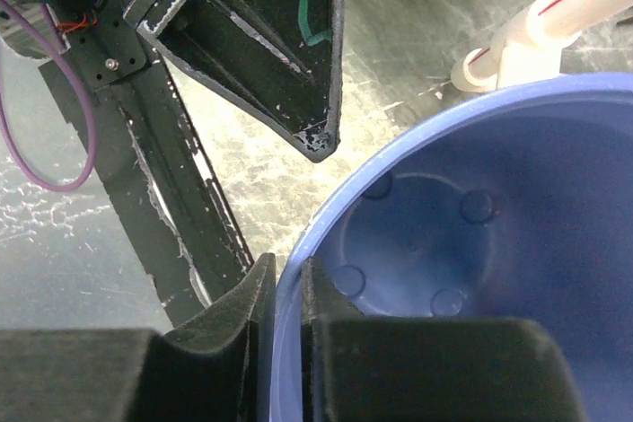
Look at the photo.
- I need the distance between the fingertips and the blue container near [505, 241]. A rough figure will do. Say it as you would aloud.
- Sixteen centimetres
